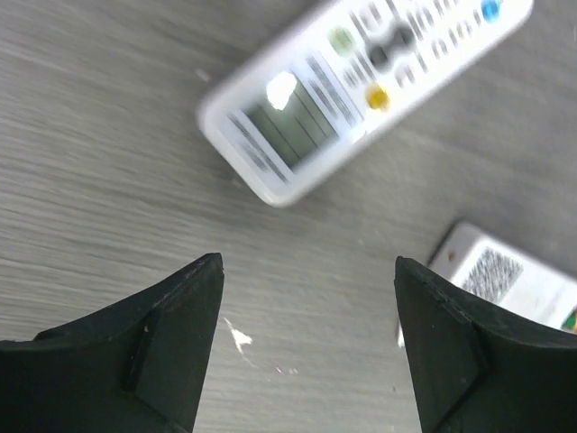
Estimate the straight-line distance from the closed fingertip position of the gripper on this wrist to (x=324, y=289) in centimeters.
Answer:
5.5

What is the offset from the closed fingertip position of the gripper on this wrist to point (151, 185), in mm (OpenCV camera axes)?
(-64, -32, 17)

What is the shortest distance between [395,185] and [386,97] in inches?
2.05

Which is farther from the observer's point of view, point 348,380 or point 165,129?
point 348,380

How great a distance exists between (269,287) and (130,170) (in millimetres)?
83

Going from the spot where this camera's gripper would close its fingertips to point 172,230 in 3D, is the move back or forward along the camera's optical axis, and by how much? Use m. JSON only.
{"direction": "forward", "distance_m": 0.026}

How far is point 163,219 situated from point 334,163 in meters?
0.078

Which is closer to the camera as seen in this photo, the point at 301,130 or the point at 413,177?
the point at 301,130

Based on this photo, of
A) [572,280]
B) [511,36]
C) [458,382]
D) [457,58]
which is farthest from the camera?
[572,280]

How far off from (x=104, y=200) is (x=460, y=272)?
6.47 inches

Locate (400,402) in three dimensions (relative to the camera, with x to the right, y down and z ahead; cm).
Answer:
(7.2, 11.8, 24.2)

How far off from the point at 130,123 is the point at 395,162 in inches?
4.53

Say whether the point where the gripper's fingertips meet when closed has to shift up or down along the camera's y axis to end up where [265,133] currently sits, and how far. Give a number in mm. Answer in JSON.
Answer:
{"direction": "up", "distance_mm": 49}

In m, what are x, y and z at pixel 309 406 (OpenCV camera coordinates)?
(0.013, 0.112, 0.229)

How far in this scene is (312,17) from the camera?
13.3 centimetres

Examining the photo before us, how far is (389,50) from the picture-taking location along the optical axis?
0.137 metres

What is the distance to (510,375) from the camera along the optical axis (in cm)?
6.2

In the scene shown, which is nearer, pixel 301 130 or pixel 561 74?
pixel 301 130

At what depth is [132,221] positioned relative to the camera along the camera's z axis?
0.558 feet

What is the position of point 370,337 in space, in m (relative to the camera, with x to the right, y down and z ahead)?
(0.047, 0.069, 0.218)

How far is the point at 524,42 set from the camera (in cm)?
16.9

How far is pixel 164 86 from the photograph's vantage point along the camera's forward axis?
0.152 meters

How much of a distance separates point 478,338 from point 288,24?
0.131m

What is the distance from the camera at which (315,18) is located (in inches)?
5.22

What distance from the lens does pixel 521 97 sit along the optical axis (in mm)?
179

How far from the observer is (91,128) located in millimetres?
154

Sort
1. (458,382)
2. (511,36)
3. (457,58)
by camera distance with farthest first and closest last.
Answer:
(511,36) > (457,58) > (458,382)
